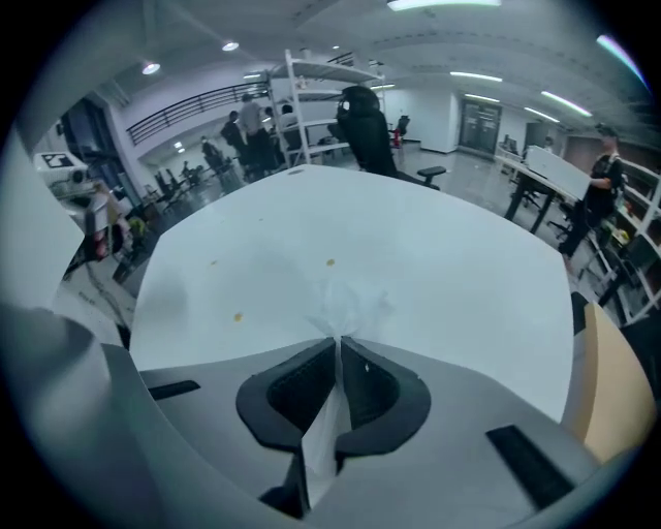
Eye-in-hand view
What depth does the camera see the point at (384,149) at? 0.702m
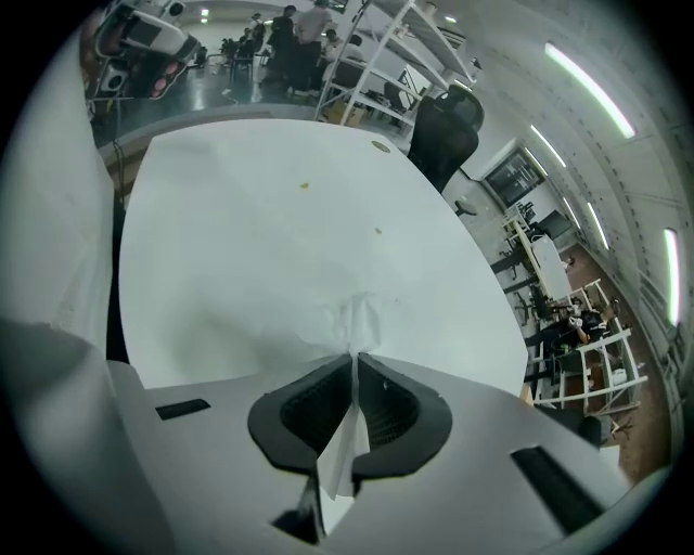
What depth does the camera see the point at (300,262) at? 0.156m
